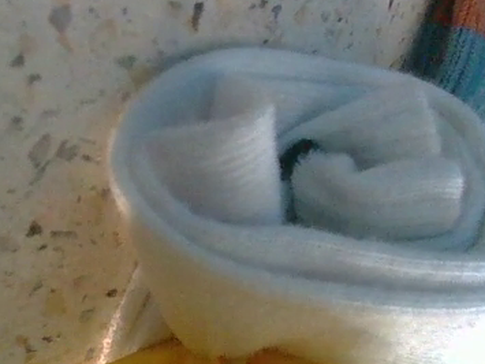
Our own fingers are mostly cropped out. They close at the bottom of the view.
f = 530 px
You're trying to reach the partly white fabric sock at [403, 281]. Move left or right? Answer: right
What's the vertical misalignment between the gripper heading and the partly white fabric sock at [403, 281], seen in the wrist cam (centimetres)? Answer: 2.9 cm up
What depth would a depth sensor at the camera report for the partly white fabric sock at [403, 281] (centimetres)? Answer: 6.8 cm
